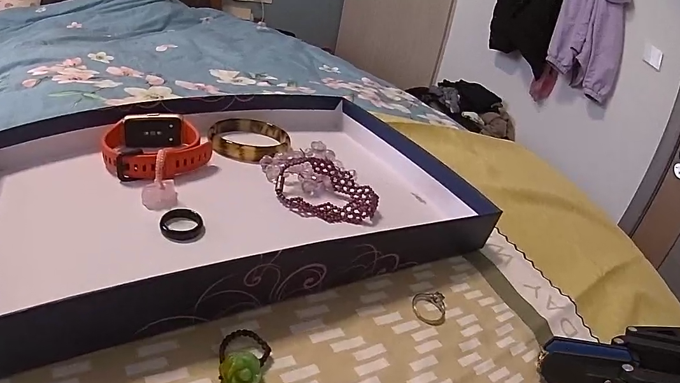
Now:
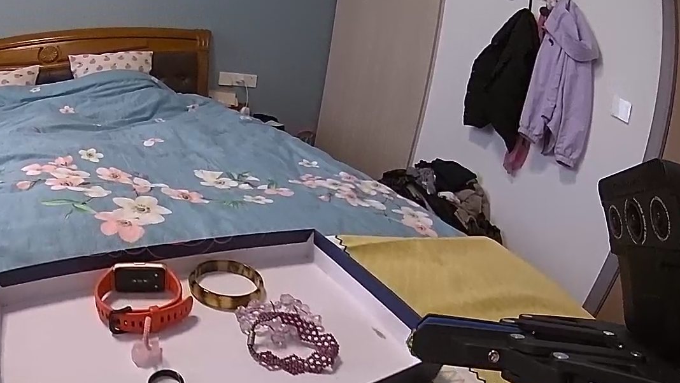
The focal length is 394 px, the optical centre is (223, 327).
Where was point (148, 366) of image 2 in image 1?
[161, 208]
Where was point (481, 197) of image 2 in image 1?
[506, 121]
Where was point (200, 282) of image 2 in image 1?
[221, 135]
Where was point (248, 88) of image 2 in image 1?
[264, 4]
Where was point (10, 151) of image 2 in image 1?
[16, 59]
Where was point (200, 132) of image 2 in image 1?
[216, 39]
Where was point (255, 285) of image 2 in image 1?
[281, 142]
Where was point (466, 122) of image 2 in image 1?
[492, 46]
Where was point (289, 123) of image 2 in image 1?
[307, 39]
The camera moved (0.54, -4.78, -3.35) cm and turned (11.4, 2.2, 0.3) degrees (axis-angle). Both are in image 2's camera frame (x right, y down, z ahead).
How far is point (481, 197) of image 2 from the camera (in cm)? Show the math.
In image 1: (506, 121)
Lens distortion: too large to triangulate
Depth ≈ 142.8 cm
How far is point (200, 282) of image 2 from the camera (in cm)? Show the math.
In image 1: (221, 135)
Lens distortion: too large to triangulate
Depth ≈ 33.4 cm
